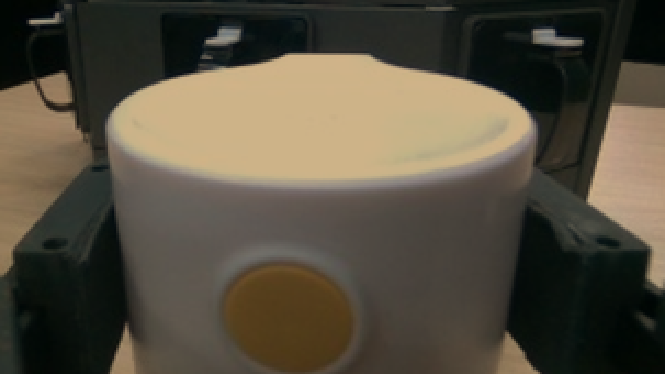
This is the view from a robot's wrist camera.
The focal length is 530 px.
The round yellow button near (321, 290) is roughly 1.5 cm across.
